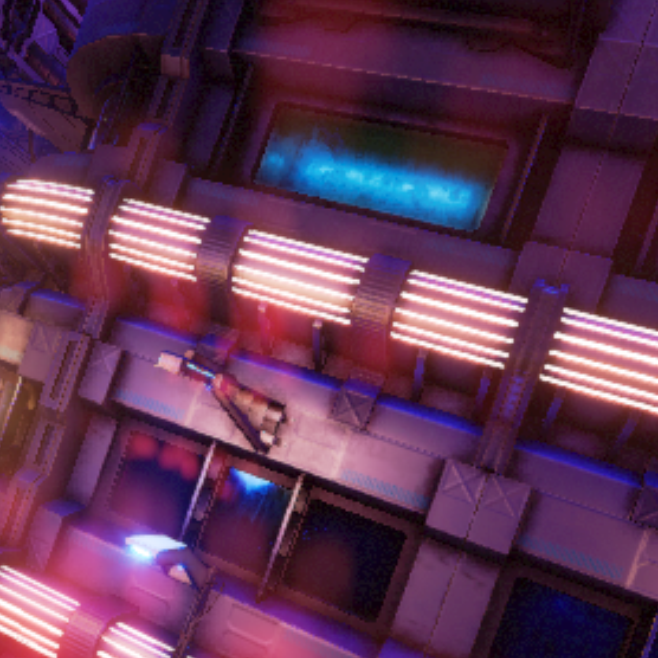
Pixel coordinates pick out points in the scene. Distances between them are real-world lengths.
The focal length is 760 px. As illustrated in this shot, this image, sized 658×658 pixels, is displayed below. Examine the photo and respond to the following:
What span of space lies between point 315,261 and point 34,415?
468 cm

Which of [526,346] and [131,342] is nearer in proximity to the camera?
[526,346]

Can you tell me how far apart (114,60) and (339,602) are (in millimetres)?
8155

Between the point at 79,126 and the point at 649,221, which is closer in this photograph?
the point at 649,221

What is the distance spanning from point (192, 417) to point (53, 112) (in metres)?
11.5

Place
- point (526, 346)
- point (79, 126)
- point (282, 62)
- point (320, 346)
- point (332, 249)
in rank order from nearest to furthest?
1. point (526, 346)
2. point (320, 346)
3. point (332, 249)
4. point (282, 62)
5. point (79, 126)

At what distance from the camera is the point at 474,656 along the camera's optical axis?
8364 mm

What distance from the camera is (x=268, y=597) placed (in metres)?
8.74

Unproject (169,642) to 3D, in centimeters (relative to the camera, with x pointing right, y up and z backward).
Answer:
(-183, -356, -804)

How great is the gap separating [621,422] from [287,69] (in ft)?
18.9

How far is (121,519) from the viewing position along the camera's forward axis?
9.45 meters

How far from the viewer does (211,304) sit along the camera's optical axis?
892 centimetres

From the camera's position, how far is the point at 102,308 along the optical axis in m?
9.26

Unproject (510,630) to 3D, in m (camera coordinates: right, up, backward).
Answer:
(1.95, -3.40, -8.54)

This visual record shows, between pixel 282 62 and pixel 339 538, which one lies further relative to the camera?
pixel 282 62

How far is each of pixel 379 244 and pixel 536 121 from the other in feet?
7.29

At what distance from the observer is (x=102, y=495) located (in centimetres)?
957

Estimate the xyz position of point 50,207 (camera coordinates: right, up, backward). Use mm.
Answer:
(-3495, 1483, -9168)

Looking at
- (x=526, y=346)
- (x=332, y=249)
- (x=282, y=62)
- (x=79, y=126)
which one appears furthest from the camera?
(x=79, y=126)

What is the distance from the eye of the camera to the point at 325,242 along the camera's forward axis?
921 centimetres

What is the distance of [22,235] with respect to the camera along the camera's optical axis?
9.71 m

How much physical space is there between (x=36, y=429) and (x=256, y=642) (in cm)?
386

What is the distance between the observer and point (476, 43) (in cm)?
934
